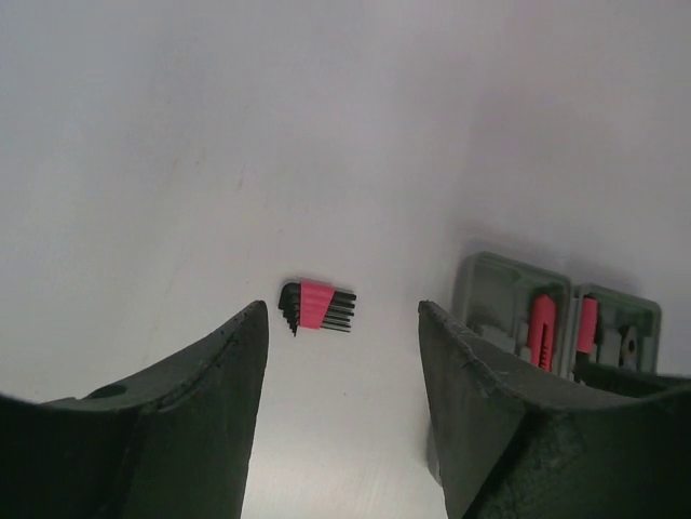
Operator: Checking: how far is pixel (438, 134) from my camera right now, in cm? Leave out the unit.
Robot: 38.8
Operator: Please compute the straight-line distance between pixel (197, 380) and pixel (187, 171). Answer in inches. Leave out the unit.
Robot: 10.3
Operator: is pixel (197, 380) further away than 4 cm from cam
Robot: yes
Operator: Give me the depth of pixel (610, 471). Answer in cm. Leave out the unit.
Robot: 4.7
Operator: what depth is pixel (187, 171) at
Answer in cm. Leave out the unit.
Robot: 31.0
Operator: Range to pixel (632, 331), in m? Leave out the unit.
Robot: 0.435
